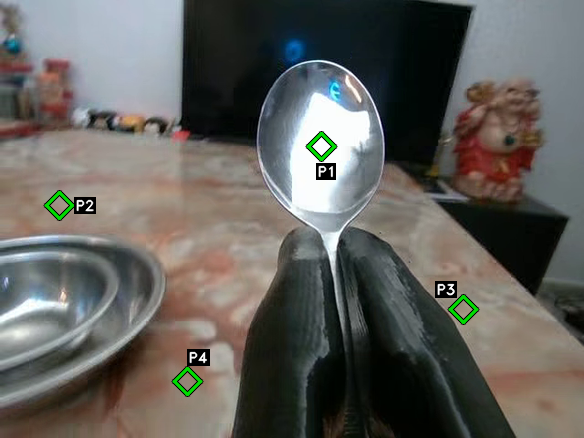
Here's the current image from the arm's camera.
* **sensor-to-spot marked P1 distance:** 11.9 cm.
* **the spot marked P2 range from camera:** 49.5 cm.
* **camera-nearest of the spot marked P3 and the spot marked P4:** The spot marked P4.
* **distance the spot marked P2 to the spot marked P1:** 49.5 cm.
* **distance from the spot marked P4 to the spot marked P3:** 27.5 cm.
